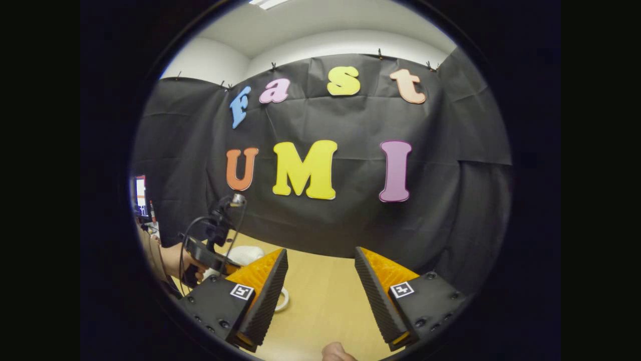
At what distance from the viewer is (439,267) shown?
0.716 metres

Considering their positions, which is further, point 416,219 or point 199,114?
point 199,114

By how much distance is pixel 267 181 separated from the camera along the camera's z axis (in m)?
0.908

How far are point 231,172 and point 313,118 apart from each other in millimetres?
663

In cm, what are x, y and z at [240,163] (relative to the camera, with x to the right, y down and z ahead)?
(-50.2, -23.7, 96.0)

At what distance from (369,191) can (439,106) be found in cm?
70.4

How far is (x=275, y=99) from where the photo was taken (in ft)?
2.728

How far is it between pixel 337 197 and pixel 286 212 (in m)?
0.301

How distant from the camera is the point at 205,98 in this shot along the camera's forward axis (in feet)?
3.037

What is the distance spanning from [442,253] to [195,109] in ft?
6.930

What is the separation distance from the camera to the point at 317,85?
738 mm

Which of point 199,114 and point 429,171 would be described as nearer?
point 429,171

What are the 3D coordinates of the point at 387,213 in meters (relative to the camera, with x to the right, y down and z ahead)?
(0.335, 0.096, 0.739)

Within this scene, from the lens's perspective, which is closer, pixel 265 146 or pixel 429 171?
pixel 429 171

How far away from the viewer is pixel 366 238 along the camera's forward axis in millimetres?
780

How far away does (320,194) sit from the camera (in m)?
0.812

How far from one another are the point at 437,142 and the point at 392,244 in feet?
2.130

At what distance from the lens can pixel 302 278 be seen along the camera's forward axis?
65.7 centimetres

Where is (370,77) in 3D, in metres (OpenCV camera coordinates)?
(0.291, -0.740, 0.655)

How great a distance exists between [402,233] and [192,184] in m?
1.466

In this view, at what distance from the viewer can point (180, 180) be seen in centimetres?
90.4
